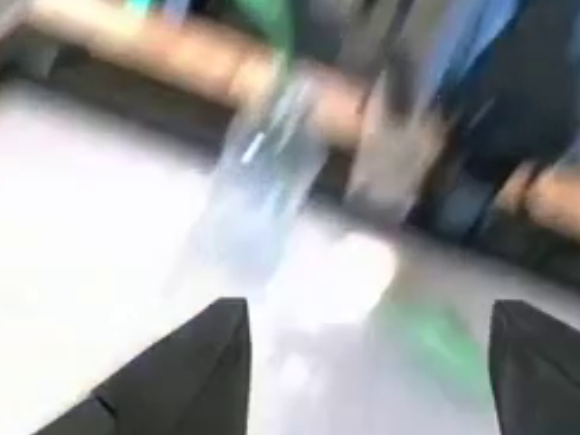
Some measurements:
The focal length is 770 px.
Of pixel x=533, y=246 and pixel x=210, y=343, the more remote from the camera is pixel x=533, y=246.
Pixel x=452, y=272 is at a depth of 22.9 in.
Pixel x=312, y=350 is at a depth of 19.1 in.
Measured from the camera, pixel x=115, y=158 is 22.3 in away.
